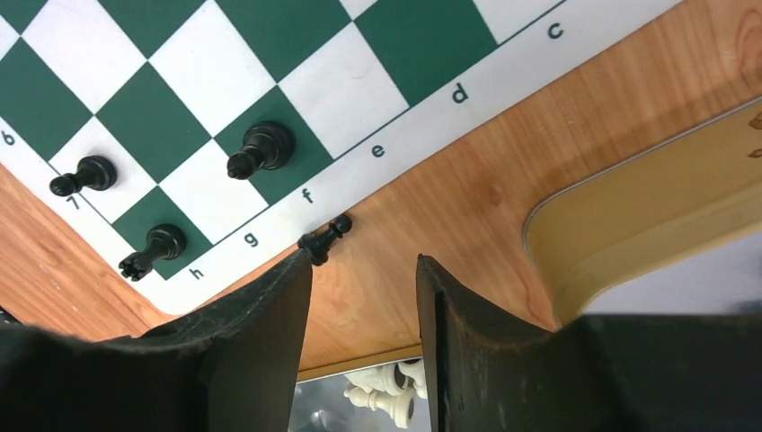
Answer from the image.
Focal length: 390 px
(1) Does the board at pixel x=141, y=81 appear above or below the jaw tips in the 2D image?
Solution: above
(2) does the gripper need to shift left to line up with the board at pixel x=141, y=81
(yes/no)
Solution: yes
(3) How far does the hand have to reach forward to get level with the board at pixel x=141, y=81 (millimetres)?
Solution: 57 mm
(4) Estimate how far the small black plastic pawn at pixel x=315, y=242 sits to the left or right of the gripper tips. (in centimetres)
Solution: 2.1 cm left
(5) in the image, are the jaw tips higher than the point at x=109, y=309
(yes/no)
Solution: yes
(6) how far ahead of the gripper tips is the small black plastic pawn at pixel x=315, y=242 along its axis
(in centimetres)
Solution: 1.6 cm
